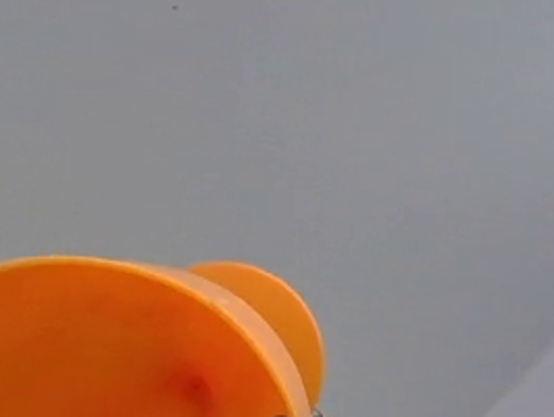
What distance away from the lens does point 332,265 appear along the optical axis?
0.793 metres

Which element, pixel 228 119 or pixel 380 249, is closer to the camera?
pixel 228 119

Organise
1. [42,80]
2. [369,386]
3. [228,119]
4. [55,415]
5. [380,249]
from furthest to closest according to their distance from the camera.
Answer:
[369,386], [380,249], [228,119], [42,80], [55,415]

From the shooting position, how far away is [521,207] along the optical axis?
32.94 inches

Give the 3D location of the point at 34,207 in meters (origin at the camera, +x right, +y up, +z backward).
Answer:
(-0.187, -0.001, -0.657)

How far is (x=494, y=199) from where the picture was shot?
32.11 inches

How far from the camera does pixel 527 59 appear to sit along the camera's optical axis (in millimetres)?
733

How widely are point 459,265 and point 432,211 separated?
9.1 centimetres

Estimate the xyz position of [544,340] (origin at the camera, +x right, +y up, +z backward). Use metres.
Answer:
(0.334, -0.164, -0.984)

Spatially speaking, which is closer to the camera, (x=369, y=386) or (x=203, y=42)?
(x=203, y=42)

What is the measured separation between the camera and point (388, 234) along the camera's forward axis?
0.796 m

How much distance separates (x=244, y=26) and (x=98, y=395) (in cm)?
48.8

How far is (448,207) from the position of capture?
2.630ft

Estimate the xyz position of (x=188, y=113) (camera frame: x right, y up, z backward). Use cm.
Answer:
(-6.7, 7.0, -65.3)

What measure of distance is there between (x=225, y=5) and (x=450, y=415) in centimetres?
61.8

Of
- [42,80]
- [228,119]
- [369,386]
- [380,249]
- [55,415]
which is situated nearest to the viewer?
[55,415]

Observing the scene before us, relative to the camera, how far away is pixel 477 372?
971 millimetres

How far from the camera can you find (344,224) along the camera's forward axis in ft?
2.526

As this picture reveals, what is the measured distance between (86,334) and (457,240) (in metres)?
0.703

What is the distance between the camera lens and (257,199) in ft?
2.361

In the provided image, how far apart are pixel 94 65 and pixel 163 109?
61mm

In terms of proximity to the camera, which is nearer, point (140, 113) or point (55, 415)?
point (55, 415)

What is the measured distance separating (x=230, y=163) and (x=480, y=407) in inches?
20.89
